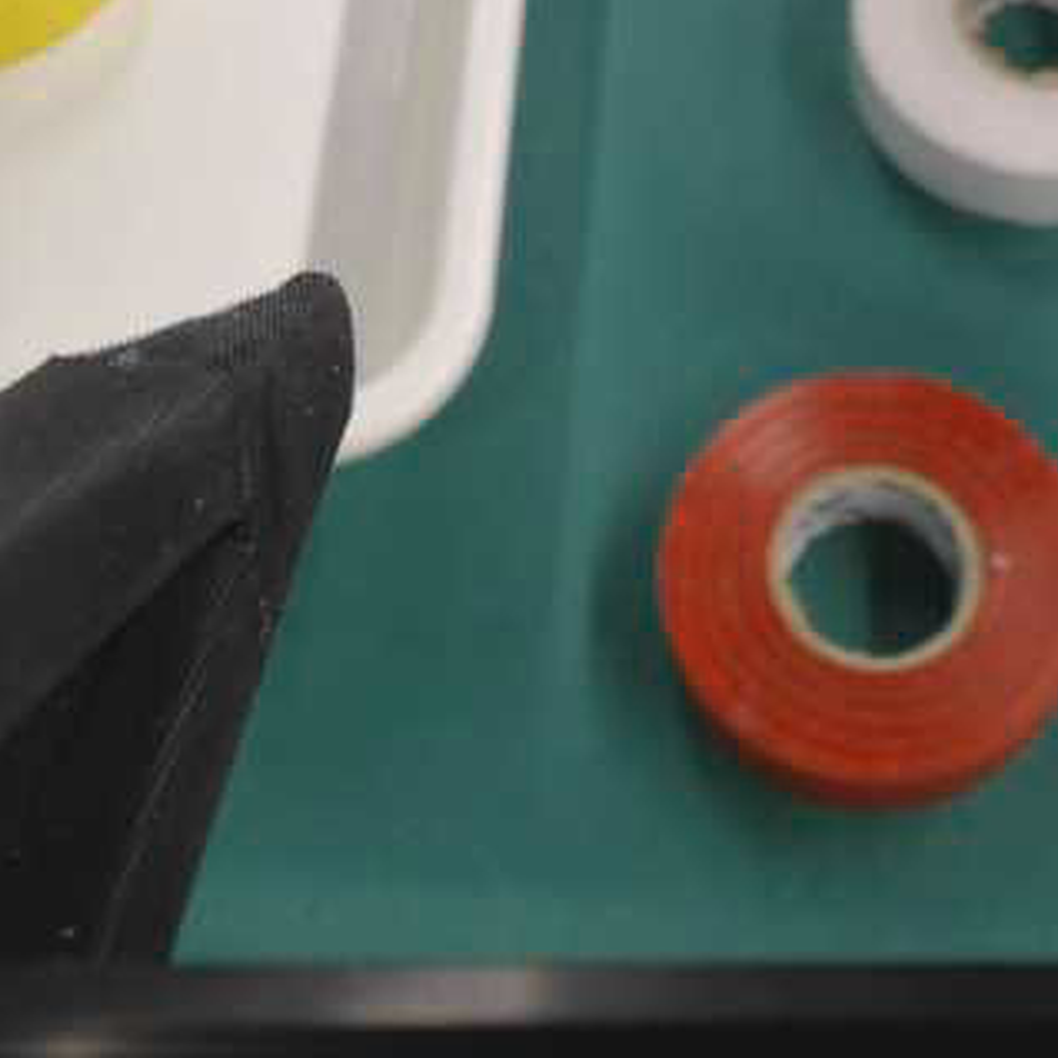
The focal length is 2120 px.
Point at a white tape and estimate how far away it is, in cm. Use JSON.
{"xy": [1039, 134], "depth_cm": 40.2}
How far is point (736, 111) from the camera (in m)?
0.426
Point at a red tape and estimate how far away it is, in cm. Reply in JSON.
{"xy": [866, 733], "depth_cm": 34.5}
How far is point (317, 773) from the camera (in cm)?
36.1
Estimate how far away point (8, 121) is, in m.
0.420
